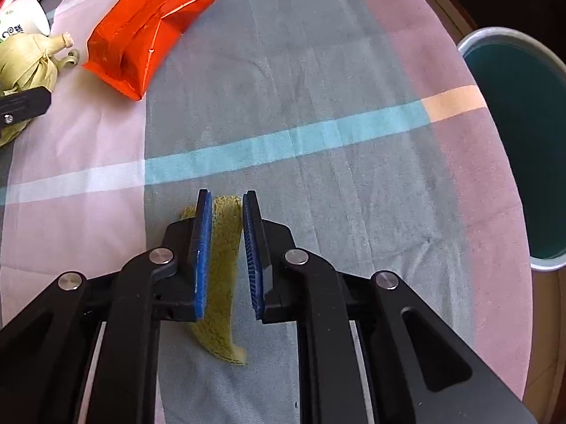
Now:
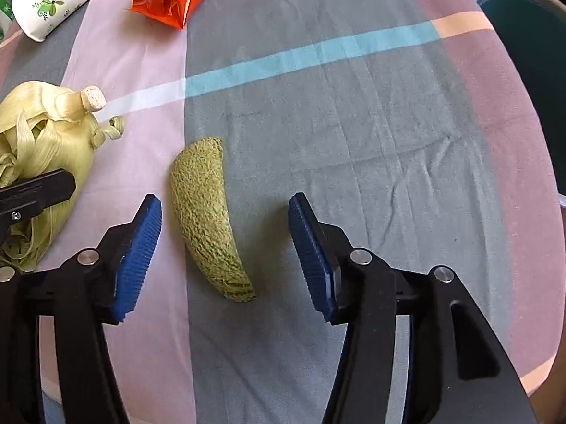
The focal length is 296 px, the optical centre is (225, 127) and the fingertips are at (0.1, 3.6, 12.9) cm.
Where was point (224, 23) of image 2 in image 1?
[189, 95]
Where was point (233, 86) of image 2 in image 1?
[197, 176]
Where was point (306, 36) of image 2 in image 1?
[280, 118]
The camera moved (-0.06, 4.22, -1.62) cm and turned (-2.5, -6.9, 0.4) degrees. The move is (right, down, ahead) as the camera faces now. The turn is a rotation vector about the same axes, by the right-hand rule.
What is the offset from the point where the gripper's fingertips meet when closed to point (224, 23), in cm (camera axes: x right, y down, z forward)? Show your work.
Same point in image 1: (189, 95)
Lens distortion: small
With the camera's turn undone = (189, 95) rotated by (2.5, 6.9, -0.4) degrees = (224, 82)
Parallax in y = 82 − 23 = 59 px
Pixels from centre = 82 − 127 = -45 px
Depth = (focal length × move down − pixels from centre × move ahead) / parallax = (296 × 4.22 − (-45) × (-1.62)) / 59 = (1249.12 − 72.9) / 59 = 1176.22 / 59 = 19.9 cm
Right of the camera ≈ 0.0 cm
Down from the camera ≈ -7.4 cm
From the fingertips = (right, down, depth) − fingertips = (0.0, -7.4, 19.9) − (0.1, 3.6, 12.9) = (-0.1, -11.0, 7.0) cm
Between the fingers? no
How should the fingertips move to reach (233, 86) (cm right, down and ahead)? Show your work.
Same point in image 1: (197, 176)
Lens distortion: small
With the camera's turn undone = (197, 176) rotated by (2.5, 6.9, -0.4) degrees = (233, 163)
Parallax in y = 163 − 86 = 77 px
Pixels from centre = 163 − 127 = 36 px
Depth = (focal length × move down − pixels from centre × move ahead) / parallax = (296 × 4.22 − 36 × (-1.62)) / 77 = (1249.12 − (-58.32)) / 77 = 1307.44 / 77 = 17.0 cm
Right of the camera = (x − centre x) × depth / focal length = (233 − 225) × 17.0 / 296 = 0.5 cm
Down from the camera = (y − centre y) × depth / focal length = (86 − 127) × 17.0 / 296 = -2.4 cm
From the fingertips = (right, down, depth) − fingertips = (0.5, -2.4, 17.0) − (0.1, 3.6, 12.9) = (0.4, -6.0, 4.1) cm
Between the fingers? no
